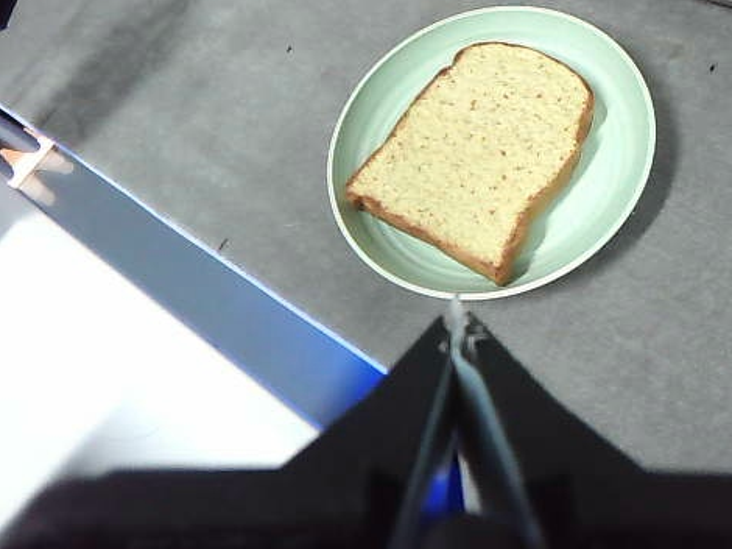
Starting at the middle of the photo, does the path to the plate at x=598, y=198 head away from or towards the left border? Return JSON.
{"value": "away from"}
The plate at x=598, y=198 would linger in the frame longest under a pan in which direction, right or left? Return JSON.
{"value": "right"}
